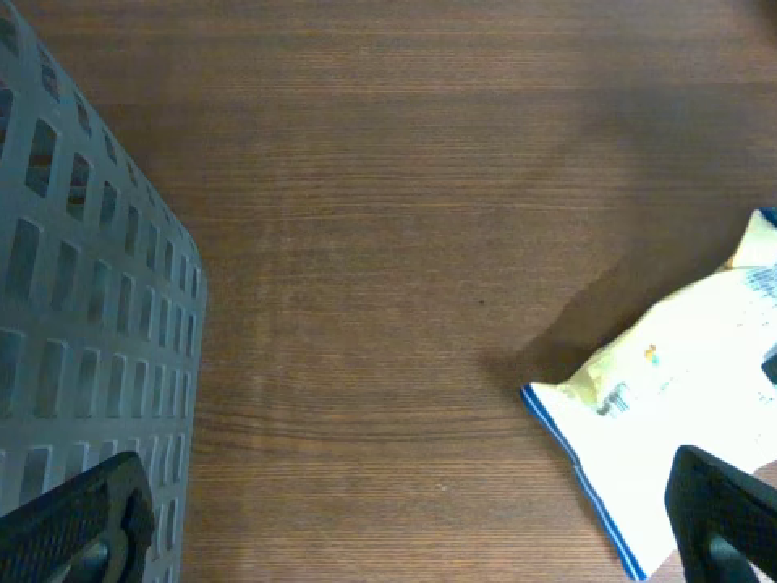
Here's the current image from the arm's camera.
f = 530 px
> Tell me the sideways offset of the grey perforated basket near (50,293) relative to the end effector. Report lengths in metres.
left by 0.127
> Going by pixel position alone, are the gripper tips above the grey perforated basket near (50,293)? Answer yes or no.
No
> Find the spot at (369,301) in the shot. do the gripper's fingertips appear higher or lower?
Lower
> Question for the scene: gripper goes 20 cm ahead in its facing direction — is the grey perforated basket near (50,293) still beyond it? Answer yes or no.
No
